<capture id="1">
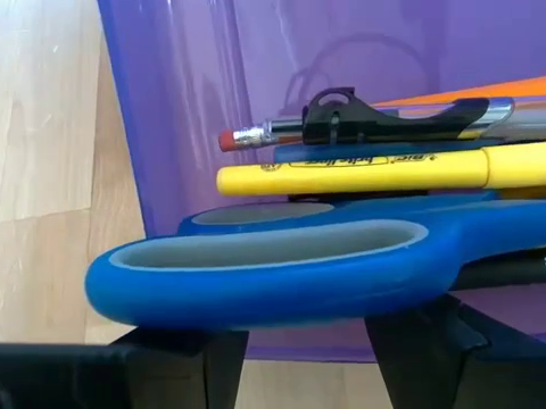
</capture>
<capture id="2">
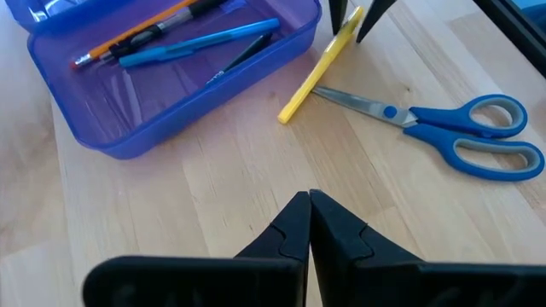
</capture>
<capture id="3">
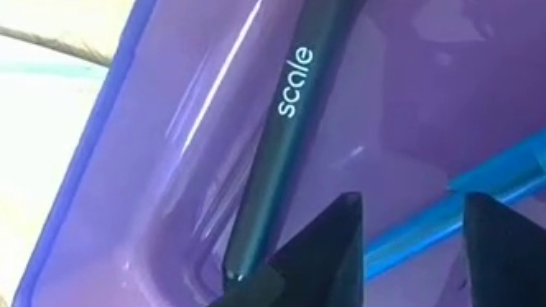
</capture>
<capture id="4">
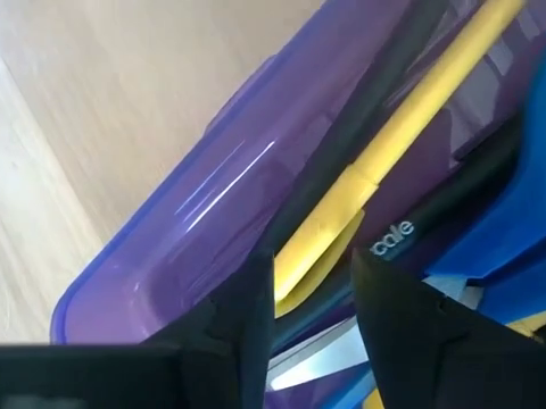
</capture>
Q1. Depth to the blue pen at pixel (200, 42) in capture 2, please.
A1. ~254 millimetres

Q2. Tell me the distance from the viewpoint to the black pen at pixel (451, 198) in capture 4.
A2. ~106 millimetres

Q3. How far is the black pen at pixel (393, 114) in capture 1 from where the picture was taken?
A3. ~99 millimetres

